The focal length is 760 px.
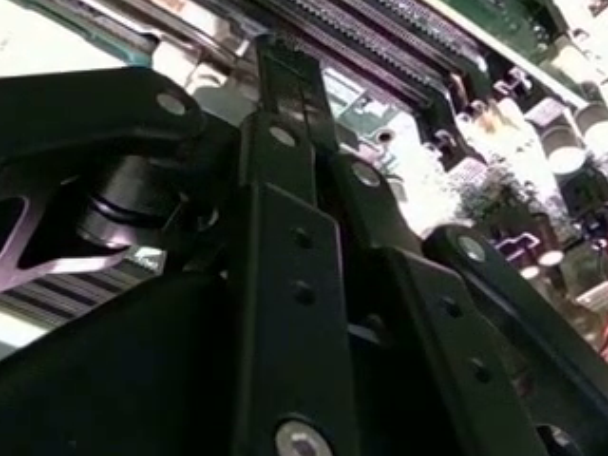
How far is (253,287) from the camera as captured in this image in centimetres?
8.4

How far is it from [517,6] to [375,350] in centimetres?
7.8

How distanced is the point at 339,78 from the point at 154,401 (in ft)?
0.353

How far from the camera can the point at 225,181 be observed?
0.381 feet

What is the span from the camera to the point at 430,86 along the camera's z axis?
6.58 inches

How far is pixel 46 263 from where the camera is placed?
108 millimetres

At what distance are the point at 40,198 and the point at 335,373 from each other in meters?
0.047

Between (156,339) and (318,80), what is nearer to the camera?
(156,339)

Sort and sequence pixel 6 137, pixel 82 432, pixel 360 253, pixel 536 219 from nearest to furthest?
1. pixel 82 432
2. pixel 6 137
3. pixel 360 253
4. pixel 536 219

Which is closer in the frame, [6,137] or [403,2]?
[6,137]

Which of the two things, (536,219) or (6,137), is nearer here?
(6,137)

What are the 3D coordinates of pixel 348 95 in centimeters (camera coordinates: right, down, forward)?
(1.0, -3.0, 17.0)

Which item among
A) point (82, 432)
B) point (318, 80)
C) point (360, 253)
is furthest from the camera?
point (318, 80)

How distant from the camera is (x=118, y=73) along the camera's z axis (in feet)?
0.366

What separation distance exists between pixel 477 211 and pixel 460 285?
9.9 centimetres

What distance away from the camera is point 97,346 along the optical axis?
75 mm

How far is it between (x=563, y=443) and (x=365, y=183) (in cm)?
4.7

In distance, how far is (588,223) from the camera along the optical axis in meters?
0.184

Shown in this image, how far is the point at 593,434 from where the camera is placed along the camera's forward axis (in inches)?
4.27

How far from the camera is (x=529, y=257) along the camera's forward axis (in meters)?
0.196

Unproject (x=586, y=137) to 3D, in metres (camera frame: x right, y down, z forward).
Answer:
(0.062, -0.020, 0.173)

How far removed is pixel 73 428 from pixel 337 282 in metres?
0.037

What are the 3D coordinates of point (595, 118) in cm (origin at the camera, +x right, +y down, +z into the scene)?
(6.3, -2.4, 17.1)
